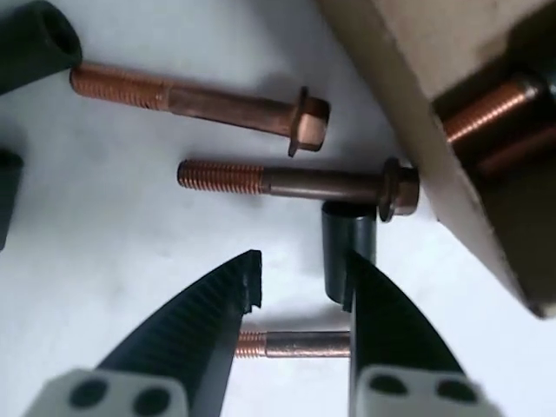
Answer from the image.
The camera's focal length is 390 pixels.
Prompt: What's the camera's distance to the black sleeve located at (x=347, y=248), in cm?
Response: That's 13.3 centimeters.

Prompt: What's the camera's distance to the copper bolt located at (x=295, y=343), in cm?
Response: That's 15.1 centimeters.

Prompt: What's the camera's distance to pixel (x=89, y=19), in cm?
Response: That's 11.4 centimeters.

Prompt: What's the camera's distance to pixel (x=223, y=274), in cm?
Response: That's 11.8 centimeters.

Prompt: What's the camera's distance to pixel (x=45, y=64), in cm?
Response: That's 10.5 centimeters.

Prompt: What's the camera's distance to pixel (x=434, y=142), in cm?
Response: That's 8.6 centimeters.

